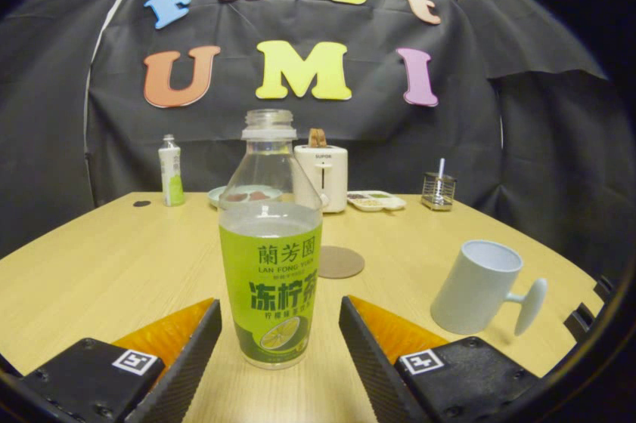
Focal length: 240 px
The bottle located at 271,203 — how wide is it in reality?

5.3 centimeters

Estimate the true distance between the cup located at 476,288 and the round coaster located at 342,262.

19.8 centimeters

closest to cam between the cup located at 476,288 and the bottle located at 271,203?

The bottle

